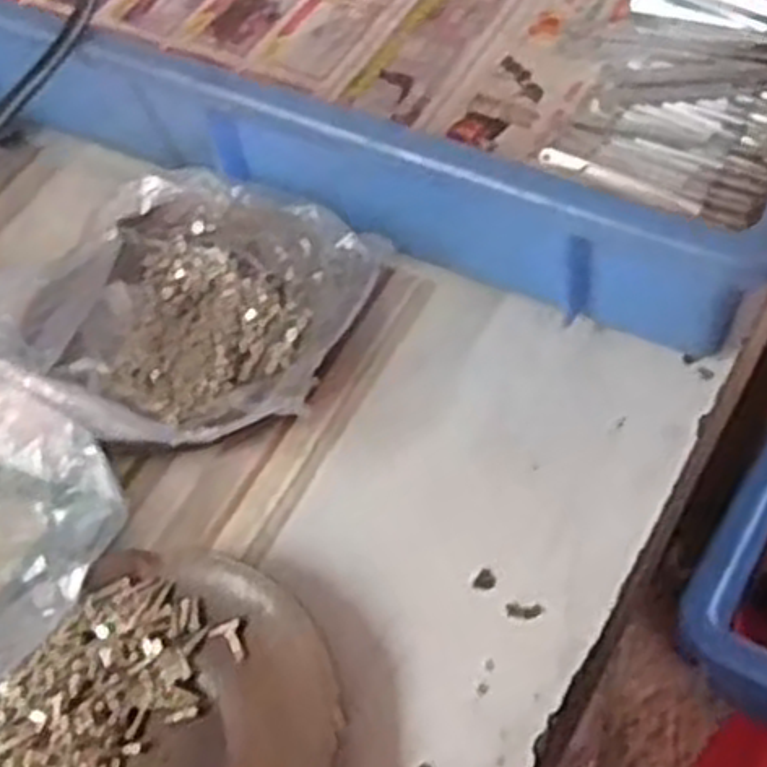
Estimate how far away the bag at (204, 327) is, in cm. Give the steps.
Endpoints: (270, 194), (108, 444)
True size ≈ 10.8 cm
Size in pixels = √((270 − 108)² + (444 − 194)²) = 298 px
Focal length ≈ 1170 px
Depth = focal length × true size / size in pixels = 1170 × 10.8 / 298 = 42.4 cm
